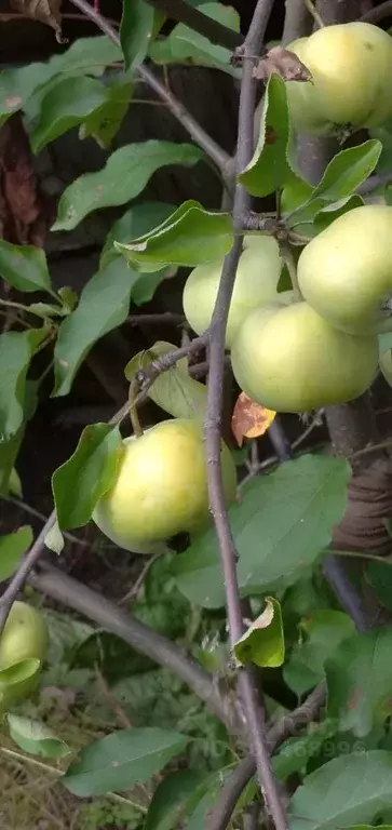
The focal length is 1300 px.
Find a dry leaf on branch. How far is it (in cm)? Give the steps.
Pixel: (281, 66)
Opposite edges: (257, 63), (310, 72)
Size in pixels = √((310 − 257)² + (72 − 63)²) = 54 px
Real size ≈ 2.4 cm
Distance from the camera = focal length × real size ÷ size in pixels = 1300 × 2.4 ÷ 54 = 57.8 cm
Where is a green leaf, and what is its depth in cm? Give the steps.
Pixel: (270, 531)
Opposite edges: (188, 598), (348, 466)
Size in pixels = √((348 − 188)² + (598 − 466)²) = 207 px
Real size ≈ 11.4 cm
Distance from the camera = focal length × real size ÷ size in pixels = 1300 × 11.4 ÷ 207 = 71.6 cm
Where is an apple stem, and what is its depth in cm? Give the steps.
Pixel: (134, 407)
Opposite edges: (133, 378), (136, 437)
Size in pixels = √((136 − 133)² + (437 − 378)²) = 59 px
Real size ≈ 2.8 cm
Distance from the camera = focal length × real size ÷ size in pixels = 1300 × 2.8 ÷ 59 = 61.7 cm
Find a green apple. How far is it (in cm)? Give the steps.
Pixel: (300, 360)
Opposite edges: (231, 350), (376, 371)
Size in pixels = √((376 − 231)² + (371 − 350)²) = 147 px
Real size ≈ 6.3 cm
Distance from the camera = focal length × real size ÷ size in pixels = 1300 × 6.3 ÷ 147 = 55.7 cm
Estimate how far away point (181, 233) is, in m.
0.530
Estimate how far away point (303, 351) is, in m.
0.551
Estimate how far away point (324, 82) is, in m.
0.656
